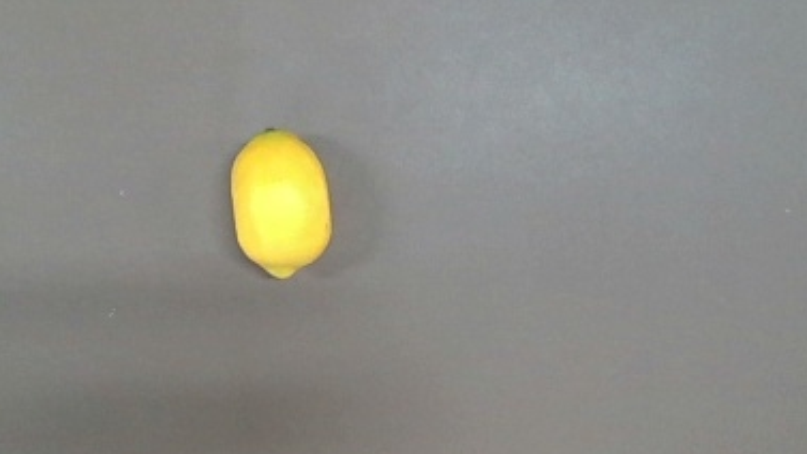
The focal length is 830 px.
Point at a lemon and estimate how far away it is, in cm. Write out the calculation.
Position in the image: (281, 206)
Edges: (273, 129), (289, 276)
Apparent size = √((289 - 273)² + (276 - 129)²) = 148 px
Physical size ≈ 9.1 cm
Distance from the camera = focal length · physical size / apparent size = 830 · 9.1 / 148 = 51.0 cm
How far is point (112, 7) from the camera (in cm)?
53.7
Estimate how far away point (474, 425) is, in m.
0.571
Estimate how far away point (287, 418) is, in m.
0.572
